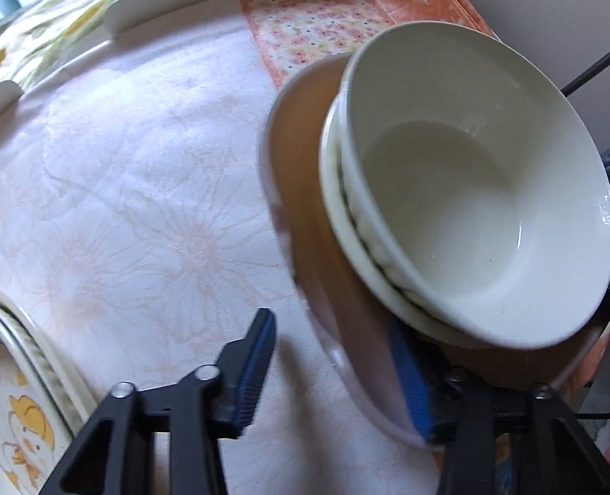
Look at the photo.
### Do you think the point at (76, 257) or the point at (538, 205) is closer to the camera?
The point at (538, 205)

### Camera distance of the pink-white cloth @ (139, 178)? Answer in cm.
Around 14.3 cm

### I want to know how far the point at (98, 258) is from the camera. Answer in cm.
Around 13.4 cm

